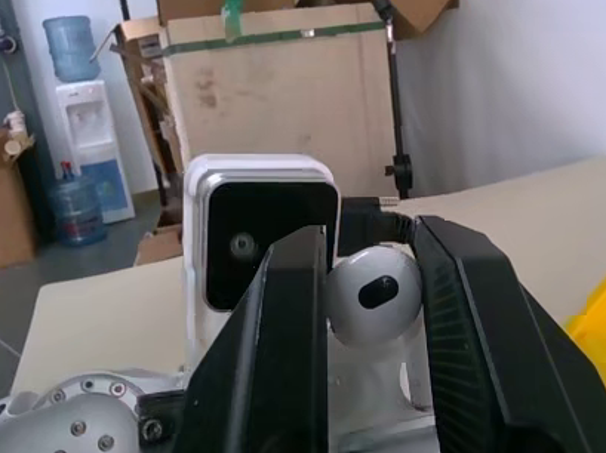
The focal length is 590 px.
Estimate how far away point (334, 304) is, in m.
0.093
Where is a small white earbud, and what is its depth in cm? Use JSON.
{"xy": [374, 289], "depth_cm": 9.2}
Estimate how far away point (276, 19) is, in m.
1.020
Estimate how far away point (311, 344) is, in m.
0.065
